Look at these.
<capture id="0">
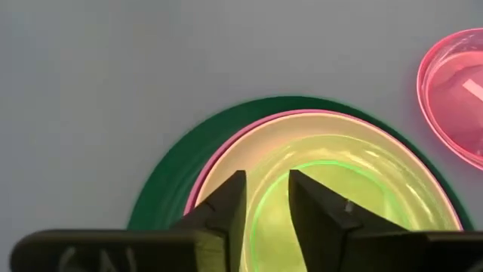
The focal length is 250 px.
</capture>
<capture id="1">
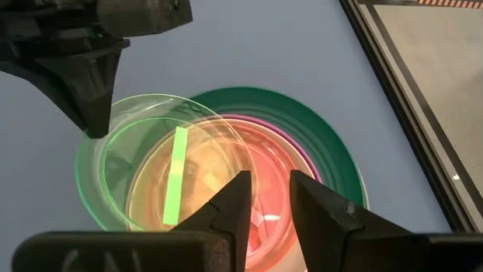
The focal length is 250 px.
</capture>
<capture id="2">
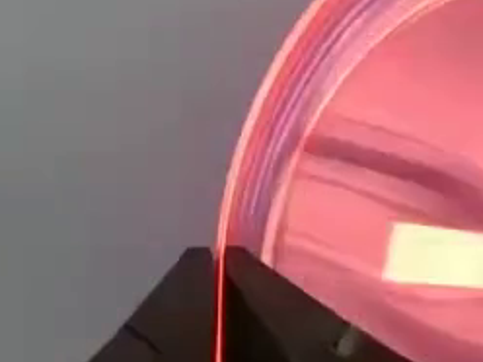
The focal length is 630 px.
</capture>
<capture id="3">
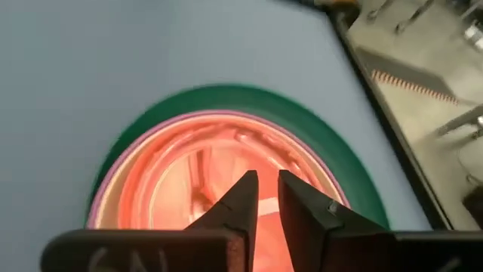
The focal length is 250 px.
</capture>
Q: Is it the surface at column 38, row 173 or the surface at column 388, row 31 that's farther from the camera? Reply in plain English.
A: The surface at column 388, row 31 is further.
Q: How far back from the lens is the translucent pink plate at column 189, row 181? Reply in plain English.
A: Maybe 7.2 inches.
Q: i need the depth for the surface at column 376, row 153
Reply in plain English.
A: It's about 13.8 inches away.
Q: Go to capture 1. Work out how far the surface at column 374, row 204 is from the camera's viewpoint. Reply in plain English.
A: Close to 12.4 inches.
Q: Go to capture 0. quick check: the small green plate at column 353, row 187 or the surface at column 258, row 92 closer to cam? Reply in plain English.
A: It's the small green plate at column 353, row 187.
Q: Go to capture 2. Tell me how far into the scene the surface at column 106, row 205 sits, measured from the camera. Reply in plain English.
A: 4.5 inches, roughly.
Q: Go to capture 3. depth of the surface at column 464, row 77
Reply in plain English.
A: That's 124.5 inches.
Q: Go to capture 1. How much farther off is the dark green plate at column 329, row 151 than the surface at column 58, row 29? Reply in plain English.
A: Approximately 5.8 inches.
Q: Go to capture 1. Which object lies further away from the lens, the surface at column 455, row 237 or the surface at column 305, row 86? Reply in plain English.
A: The farther one is the surface at column 305, row 86.
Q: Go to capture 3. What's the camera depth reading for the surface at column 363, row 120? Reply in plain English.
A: Close to 14.9 inches.
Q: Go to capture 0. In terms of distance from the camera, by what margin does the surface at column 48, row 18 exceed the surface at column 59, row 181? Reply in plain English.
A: It's 2.3 inches farther away.
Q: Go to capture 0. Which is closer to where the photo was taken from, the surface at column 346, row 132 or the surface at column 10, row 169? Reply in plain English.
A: The surface at column 346, row 132, I think.
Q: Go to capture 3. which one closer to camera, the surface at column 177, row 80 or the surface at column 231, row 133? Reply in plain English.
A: The closer one is the surface at column 231, row 133.
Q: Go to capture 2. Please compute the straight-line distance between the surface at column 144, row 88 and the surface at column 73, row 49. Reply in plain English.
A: Approximately 0.6 inches.
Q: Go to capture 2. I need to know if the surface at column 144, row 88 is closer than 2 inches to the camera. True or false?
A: false
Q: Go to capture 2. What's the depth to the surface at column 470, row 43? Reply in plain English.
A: About 5.2 inches from the camera.
